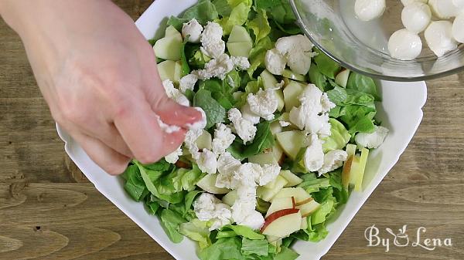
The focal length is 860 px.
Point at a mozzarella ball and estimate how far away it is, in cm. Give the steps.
Pixel: (404, 45)
Opposite edges: (388, 42), (421, 47)
Size in the image = √((421 − 388)² + (47 − 42)²) = 33 px
Actual size ≈ 2.4 cm
Depth = focal length × actual size ÷ size in the image = 860 × 2.4 ÷ 33 = 62.5 cm
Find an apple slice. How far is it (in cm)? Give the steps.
Pixel: (361, 170)
Opposite edges: (357, 190), (365, 148)
Size in the image = √((365 − 357)² + (190 − 148)²) = 43 px
Actual size ≈ 3.1 cm
Depth = focal length × actual size ÷ size in the image = 860 × 3.1 ÷ 43 = 62.0 cm
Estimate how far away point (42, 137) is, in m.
0.681
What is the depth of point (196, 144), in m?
0.613
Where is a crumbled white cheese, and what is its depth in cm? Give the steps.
Pixel: (312, 112)
Opposite edges: (309, 84), (315, 133)
Size in the image = √((315 − 309)² + (133 − 84)²) = 49 px
Actual size ≈ 3.5 cm
Depth = focal length × actual size ÷ size in the image = 860 × 3.5 ÷ 49 = 61.4 cm
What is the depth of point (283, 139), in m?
0.622
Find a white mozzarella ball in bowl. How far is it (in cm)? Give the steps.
Pixel: (440, 37)
Opposite edges: (436, 21), (445, 53)
Size in the image = √((445 − 436)² + (53 − 21)²) = 33 px
Actual size ≈ 2.4 cm
Depth = focal length × actual size ÷ size in the image = 860 × 2.4 ÷ 33 = 62.5 cm
